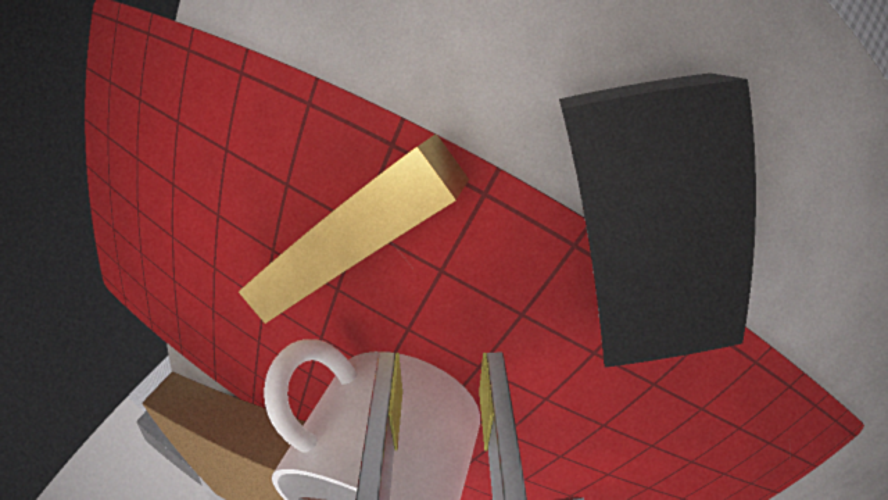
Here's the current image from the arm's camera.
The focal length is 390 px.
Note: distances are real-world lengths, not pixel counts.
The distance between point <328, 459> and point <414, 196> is 11.0 centimeters.
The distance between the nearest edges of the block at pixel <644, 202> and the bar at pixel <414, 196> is 3.9 centimeters.
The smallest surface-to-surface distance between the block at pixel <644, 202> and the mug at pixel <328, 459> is 8.0 centimeters.
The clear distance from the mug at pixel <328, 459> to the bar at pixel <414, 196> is 1.6 centimeters.
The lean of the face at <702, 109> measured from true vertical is 90°.
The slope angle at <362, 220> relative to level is 0°.
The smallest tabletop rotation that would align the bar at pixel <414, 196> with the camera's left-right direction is 37°.
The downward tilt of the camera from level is 58°.
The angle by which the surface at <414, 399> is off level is 90°.
